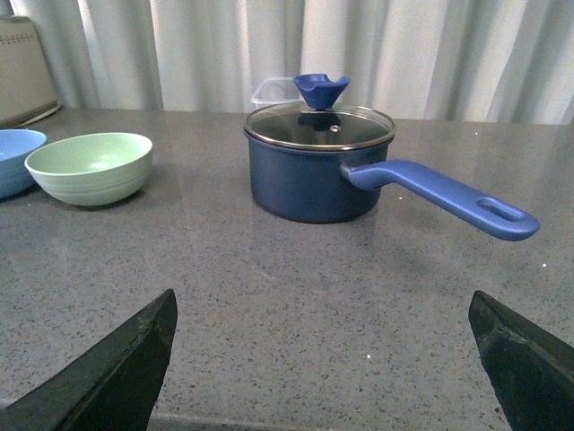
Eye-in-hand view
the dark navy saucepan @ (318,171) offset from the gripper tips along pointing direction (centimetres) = 25.6
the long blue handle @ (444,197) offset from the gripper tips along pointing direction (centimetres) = 14.5
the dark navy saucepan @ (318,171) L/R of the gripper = right
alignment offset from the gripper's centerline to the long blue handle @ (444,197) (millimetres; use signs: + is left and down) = (-100, 39)
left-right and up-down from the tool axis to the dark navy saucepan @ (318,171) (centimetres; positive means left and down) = (-2.2, 6.7)
